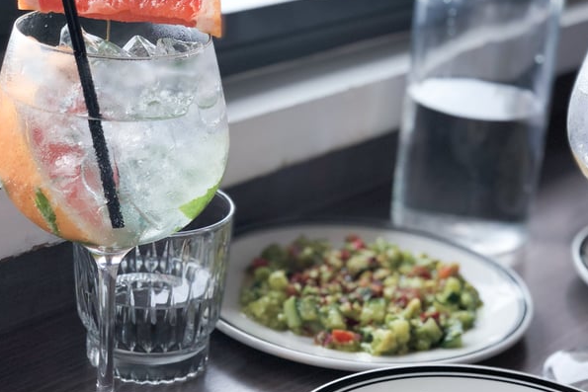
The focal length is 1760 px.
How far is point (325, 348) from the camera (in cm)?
96.7
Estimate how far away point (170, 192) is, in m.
0.792
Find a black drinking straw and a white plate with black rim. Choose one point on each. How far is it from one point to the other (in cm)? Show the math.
Black drinking straw: pixel (81, 64), depth ≈ 74.9 cm
White plate with black rim: pixel (472, 267), depth ≈ 108.6 cm
Offset in the image plane ≈ 21.2 cm
Depth offset = 108.6 - 74.9 = 33.7 cm
Straight-line distance = √(offset in the image plane² + depth offset²) = √(21.2² + 33.7²) = 39.8 cm
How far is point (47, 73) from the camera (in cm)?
76.2
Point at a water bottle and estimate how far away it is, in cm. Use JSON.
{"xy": [480, 65], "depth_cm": 119.8}
